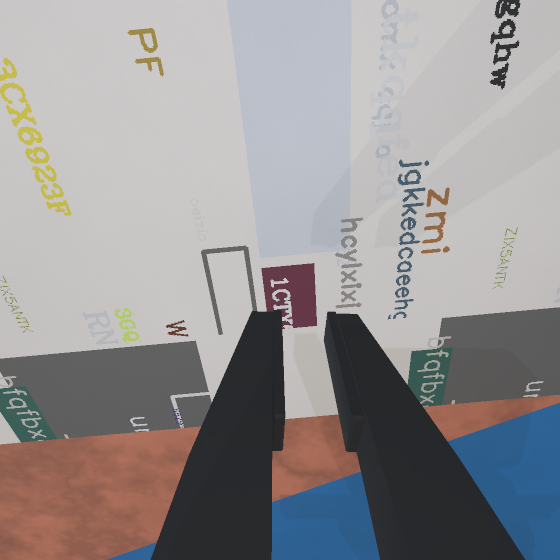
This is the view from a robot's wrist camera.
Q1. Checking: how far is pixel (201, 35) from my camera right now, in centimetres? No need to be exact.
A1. Approximately 9cm

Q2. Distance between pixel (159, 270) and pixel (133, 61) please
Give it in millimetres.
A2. Approximately 60mm

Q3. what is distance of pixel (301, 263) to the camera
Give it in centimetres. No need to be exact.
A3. Approximately 12cm

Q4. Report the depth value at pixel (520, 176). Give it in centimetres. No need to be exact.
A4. Approximately 10cm

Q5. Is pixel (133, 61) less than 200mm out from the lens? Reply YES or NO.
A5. YES

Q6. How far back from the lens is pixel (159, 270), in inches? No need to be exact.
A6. Approximately 5in

